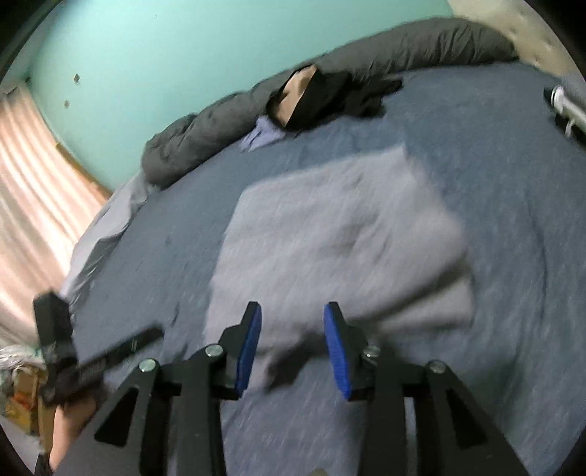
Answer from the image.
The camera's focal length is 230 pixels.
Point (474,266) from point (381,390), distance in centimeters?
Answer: 16.2
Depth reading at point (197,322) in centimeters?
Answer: 27.4
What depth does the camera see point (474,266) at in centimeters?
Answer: 15.1
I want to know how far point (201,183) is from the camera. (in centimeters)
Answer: 64.6
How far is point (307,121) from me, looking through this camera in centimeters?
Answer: 49.3
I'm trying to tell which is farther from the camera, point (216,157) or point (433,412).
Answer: point (216,157)
